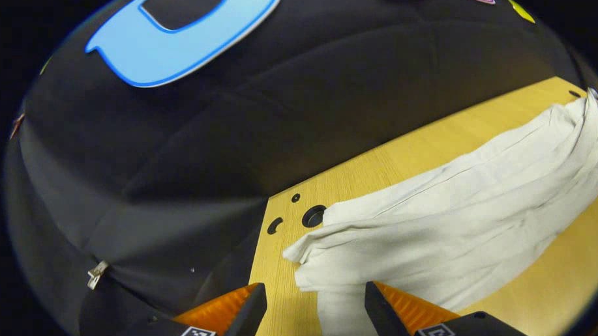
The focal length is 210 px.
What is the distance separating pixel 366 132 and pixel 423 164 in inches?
5.09

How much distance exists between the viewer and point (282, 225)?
0.41 m

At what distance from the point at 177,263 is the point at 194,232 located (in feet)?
0.40

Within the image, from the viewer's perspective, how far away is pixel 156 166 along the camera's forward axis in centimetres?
36.9

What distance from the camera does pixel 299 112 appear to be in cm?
33.8

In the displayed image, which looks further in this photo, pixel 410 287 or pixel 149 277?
pixel 149 277

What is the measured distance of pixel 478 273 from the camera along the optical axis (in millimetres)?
131

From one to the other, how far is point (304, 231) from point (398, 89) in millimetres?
334

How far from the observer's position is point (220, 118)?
1.060 feet

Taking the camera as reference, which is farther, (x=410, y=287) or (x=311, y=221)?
(x=311, y=221)

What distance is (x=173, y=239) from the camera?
44.6 cm

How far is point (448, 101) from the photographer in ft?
1.06

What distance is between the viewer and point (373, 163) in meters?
0.41

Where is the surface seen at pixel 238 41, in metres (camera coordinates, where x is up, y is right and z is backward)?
(0.202, -0.086, -0.230)

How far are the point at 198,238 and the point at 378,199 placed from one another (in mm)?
454

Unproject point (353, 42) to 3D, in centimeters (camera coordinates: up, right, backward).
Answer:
(21.0, 7.3, -24.4)

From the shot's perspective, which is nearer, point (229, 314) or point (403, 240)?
point (229, 314)

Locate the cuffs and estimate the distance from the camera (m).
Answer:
(314, 260), 0.268 m
